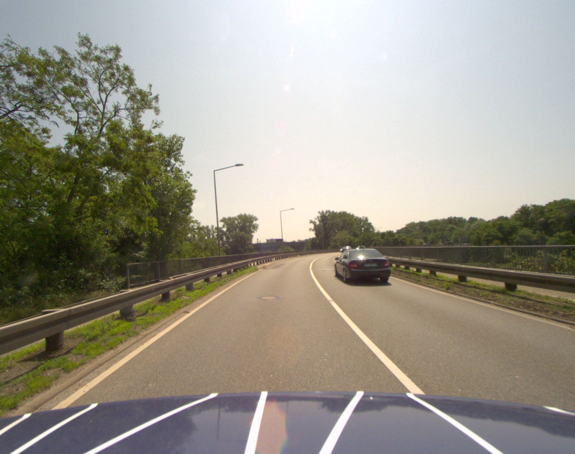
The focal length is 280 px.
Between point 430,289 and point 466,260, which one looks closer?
point 430,289

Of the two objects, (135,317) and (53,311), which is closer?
(135,317)

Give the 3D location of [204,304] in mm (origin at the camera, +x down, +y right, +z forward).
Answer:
(2344, -2514, 8155)

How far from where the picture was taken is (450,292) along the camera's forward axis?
918cm

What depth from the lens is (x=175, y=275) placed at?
15.0 meters

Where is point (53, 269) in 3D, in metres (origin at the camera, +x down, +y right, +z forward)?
(1.44, -8.01, 8.92)

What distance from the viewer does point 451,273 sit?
9.70m

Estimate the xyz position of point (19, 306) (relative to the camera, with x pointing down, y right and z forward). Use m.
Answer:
(2.02, -6.84, 6.52)

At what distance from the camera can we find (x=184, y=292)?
31.4ft

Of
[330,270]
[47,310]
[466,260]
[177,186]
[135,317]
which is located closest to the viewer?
[135,317]

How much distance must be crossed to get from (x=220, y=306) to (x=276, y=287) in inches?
154

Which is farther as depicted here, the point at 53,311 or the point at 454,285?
the point at 454,285

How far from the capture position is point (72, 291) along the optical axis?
9162 mm

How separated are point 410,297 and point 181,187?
12742 mm

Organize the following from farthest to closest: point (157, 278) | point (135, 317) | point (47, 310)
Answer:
point (157, 278) > point (47, 310) > point (135, 317)

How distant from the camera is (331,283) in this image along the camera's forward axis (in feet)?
42.7

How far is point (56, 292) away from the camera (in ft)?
26.9

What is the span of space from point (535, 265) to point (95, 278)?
51.0ft

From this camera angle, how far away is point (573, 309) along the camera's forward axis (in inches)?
252

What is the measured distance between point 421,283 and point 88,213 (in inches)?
502

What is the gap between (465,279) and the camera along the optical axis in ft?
29.6

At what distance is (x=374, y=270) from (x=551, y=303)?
4320mm

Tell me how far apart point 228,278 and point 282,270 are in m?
6.68
